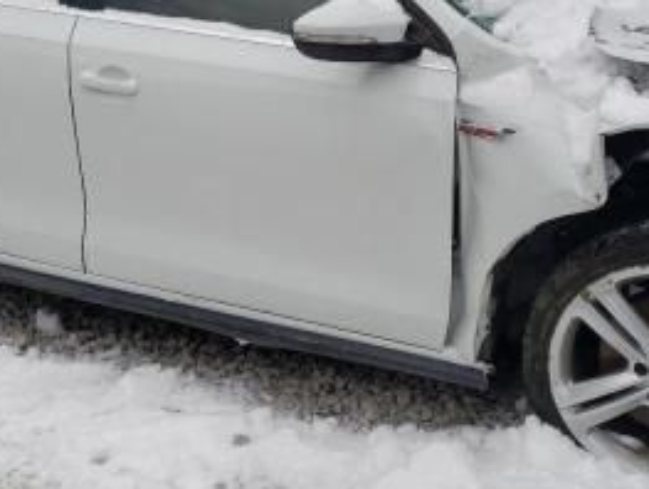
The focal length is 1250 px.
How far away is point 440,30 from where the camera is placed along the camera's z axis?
326cm

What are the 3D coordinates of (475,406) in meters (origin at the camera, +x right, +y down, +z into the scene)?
(0.45, 0.48, 3.75)

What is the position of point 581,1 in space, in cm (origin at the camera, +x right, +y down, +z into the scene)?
(73, -69, 349)

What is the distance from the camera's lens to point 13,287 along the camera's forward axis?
4.81 meters

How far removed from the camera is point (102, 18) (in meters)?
3.77

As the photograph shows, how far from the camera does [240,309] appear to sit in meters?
3.68

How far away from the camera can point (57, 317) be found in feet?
14.7

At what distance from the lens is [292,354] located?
413 cm

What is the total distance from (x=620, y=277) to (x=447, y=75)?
68 cm

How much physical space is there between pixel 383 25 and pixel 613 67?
0.60 m

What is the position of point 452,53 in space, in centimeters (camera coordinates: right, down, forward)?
(34, -50, 324)

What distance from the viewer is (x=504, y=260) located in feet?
10.8

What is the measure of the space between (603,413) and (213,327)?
1172 mm

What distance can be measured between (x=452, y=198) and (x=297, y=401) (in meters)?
0.93

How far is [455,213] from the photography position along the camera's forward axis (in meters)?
3.26

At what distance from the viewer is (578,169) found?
306 centimetres

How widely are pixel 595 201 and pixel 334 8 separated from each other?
0.83m

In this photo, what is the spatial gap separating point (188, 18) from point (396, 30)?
2.46 ft
